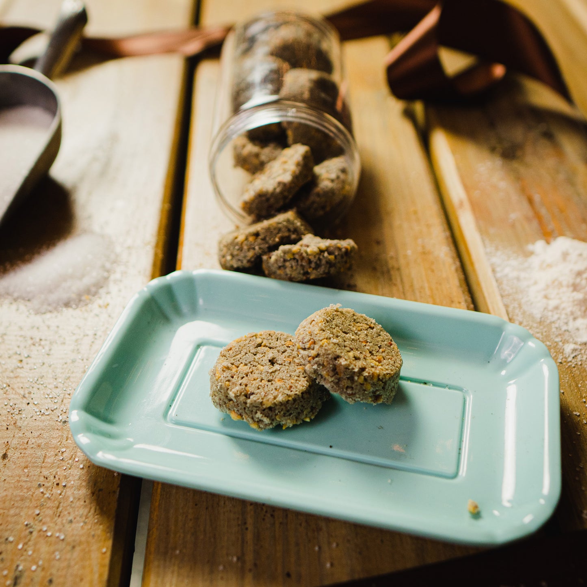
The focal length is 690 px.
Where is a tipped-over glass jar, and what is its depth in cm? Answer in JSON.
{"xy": [283, 122], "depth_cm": 35.8}
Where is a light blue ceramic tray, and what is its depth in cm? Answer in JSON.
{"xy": [344, 447], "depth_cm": 27.3}
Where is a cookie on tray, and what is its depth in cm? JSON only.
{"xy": [265, 382], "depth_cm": 27.3}
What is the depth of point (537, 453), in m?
0.266
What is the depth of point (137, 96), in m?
0.471
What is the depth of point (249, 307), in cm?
32.4
